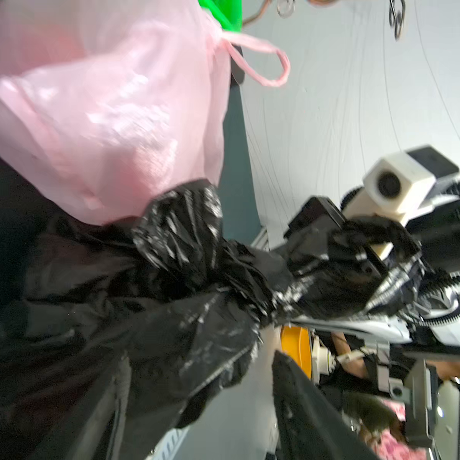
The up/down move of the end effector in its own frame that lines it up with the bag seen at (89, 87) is 9 centimeters up.
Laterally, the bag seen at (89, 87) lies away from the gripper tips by 6 centimeters left.
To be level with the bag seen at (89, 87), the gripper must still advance 9 centimeters.
